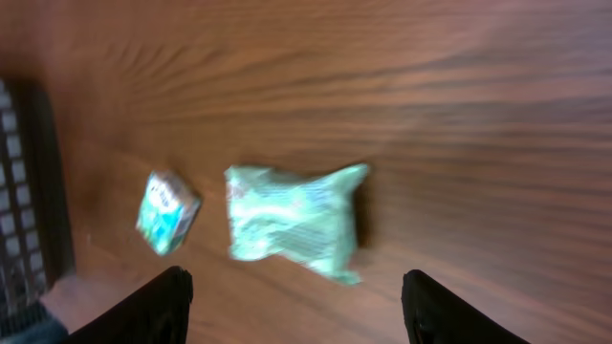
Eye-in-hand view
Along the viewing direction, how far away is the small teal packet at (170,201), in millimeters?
289 mm

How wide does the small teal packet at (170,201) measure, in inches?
2.1 in

